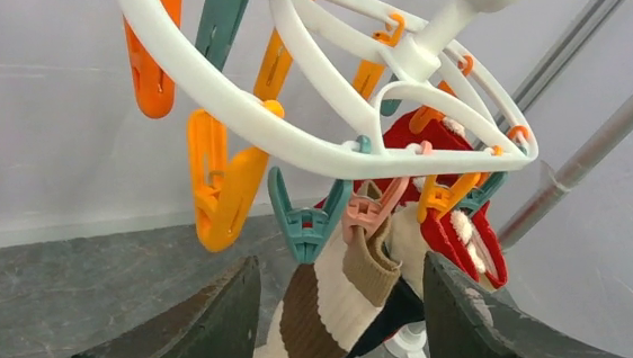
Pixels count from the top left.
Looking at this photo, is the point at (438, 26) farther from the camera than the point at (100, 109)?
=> nope
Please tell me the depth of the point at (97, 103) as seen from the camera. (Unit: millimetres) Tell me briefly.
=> Its depth is about 525 mm.
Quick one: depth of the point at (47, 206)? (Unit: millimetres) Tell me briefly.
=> Depth: 606 mm.
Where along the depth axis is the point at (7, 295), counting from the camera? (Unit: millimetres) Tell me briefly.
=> 551 mm, roughly.
